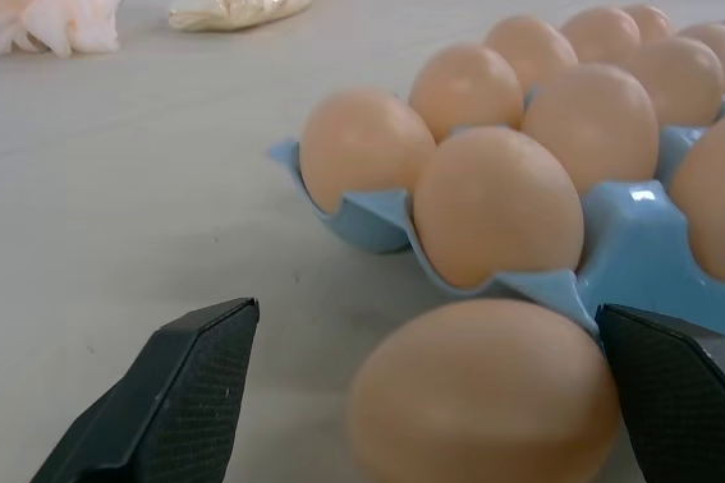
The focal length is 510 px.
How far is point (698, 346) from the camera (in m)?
0.071
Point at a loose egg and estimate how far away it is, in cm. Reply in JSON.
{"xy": [483, 406], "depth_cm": 8.1}
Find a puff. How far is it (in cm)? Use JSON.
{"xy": [55, 10], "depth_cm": 30.7}
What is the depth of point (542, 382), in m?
0.082
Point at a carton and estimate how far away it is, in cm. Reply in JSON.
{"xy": [631, 239], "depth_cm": 12.0}
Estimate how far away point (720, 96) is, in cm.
17.4
